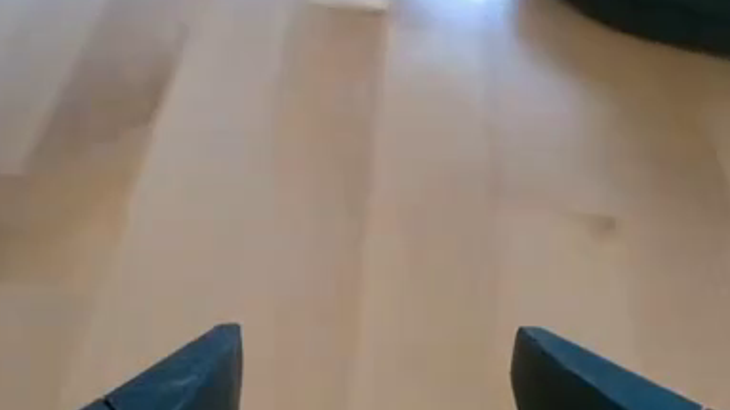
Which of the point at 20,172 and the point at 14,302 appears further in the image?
the point at 20,172

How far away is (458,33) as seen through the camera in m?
0.308

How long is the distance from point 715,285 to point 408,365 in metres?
0.118

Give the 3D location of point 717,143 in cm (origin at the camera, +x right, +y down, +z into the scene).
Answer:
(14.8, -2.5, 27.5)

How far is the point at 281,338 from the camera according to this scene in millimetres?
206

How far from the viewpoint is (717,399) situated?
205mm

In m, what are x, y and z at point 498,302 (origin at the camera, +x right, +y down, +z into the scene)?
(0.046, 0.035, 0.221)

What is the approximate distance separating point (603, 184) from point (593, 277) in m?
0.045

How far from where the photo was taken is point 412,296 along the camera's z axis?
22.0cm

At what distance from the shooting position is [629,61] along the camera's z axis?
0.303 metres

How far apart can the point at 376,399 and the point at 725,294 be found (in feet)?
0.436

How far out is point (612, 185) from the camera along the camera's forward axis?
25.7 cm

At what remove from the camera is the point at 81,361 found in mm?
195

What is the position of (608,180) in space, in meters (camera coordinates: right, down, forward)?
(0.097, -0.009, 0.259)

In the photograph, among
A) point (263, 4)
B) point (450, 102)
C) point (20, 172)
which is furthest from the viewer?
point (263, 4)

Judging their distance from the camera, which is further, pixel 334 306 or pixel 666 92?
pixel 666 92

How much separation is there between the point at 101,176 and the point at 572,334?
18.7 cm

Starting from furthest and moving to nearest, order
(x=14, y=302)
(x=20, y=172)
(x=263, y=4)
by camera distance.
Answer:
(x=263, y=4)
(x=20, y=172)
(x=14, y=302)

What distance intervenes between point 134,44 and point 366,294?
0.169 meters

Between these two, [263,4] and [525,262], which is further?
[263,4]

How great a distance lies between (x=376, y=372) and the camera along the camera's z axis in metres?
0.201

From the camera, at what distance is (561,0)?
329mm

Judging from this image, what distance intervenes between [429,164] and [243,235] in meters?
0.082
